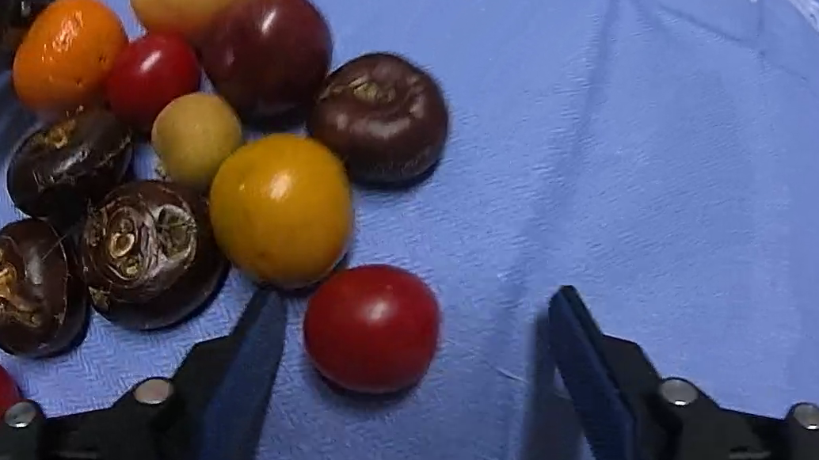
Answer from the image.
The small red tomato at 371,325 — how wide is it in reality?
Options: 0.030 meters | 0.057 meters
0.030 meters
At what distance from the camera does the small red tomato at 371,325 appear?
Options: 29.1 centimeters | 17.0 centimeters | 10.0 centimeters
10.0 centimeters
